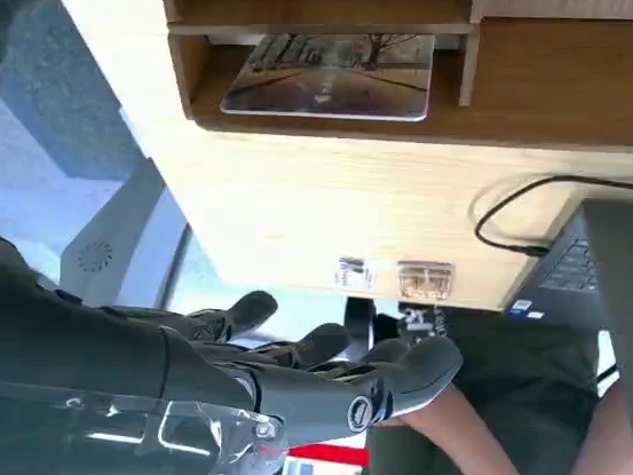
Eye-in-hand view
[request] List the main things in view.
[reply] Robot hand, wooden desk, shelf, laptop, black cable, picture mat, two small packets or cards, seated person
[request] Range to the spot at pixel (x=131, y=159)?
[reply] ~175.5 cm
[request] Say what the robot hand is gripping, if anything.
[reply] Nothing, its fingers look empty
[request] Depth comparison between the card seen at (x=331, y=73) and the spot at pixel (x=546, y=118): which is farther?
[reply] the spot at pixel (x=546, y=118)
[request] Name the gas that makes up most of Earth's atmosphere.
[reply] Nitrogen
[request] Checking: how far is the spot at pixel (x=480, y=198) from my camera right now?
[reply] ~42.4 cm
[request] depth of the spot at pixel (x=224, y=13)
[reply] ~16.5 cm
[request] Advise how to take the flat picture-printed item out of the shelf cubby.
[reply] Pinch its front edge and slide it straight out
